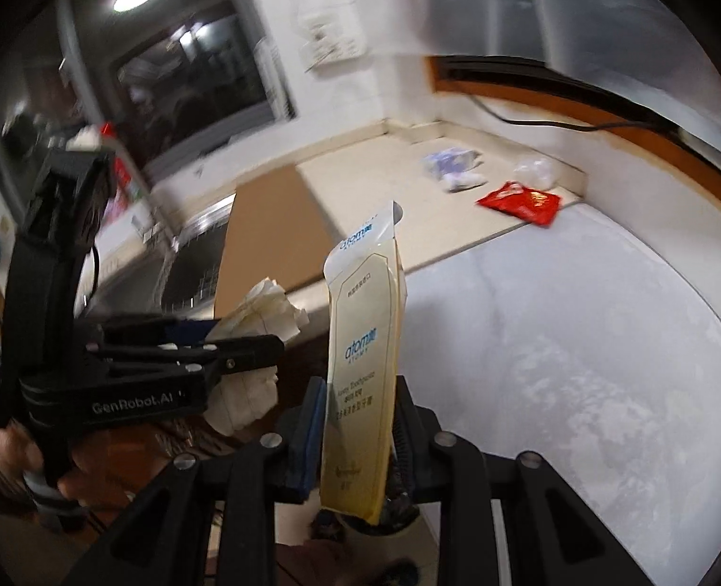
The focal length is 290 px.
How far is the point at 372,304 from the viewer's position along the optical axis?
0.371ft

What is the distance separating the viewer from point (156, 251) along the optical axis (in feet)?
1.92

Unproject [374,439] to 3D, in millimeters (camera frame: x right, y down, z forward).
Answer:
(5, 47, 86)

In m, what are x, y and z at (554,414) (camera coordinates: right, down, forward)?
(0.140, 0.085, 0.160)

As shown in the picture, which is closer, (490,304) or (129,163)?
(490,304)

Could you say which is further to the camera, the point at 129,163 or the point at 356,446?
the point at 129,163

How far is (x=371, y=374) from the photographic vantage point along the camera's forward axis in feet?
0.33

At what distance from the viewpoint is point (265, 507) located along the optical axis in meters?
0.05

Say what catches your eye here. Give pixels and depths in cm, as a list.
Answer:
- toothpaste box (362, 362): 10.6 cm

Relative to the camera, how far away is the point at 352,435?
0.10m

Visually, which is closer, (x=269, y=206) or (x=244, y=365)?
(x=244, y=365)

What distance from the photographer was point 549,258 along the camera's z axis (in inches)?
10.37

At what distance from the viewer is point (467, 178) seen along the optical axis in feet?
1.36

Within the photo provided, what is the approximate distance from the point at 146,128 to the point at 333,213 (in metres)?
0.69

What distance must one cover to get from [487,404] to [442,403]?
34 millimetres

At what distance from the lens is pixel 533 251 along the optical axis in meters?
0.28

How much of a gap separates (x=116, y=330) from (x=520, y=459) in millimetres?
207

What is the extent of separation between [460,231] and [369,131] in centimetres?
52.2
